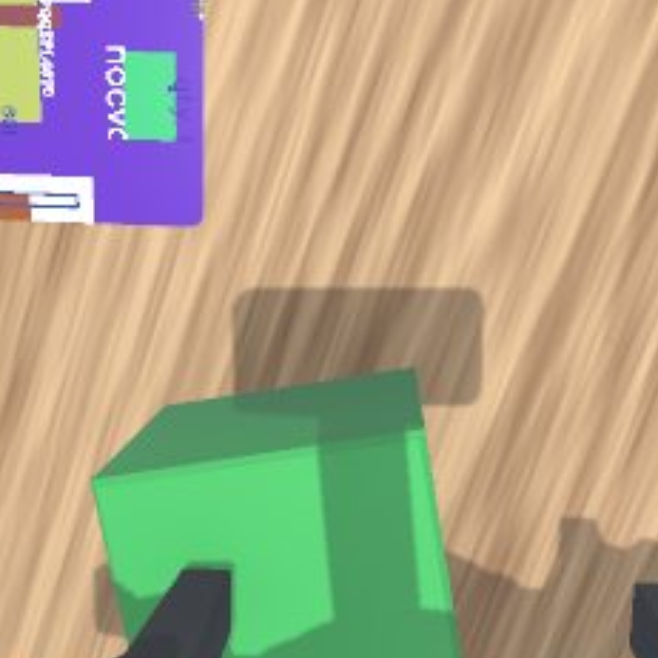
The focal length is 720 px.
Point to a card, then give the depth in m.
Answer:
[84, 18], 0.160 m

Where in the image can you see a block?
(291,534)

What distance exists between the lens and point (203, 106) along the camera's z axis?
0.533 ft

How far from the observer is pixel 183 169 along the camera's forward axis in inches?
6.51

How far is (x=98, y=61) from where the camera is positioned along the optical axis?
0.532 ft

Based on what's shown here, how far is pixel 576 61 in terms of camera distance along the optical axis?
0.15 m

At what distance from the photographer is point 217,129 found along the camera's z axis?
0.537ft
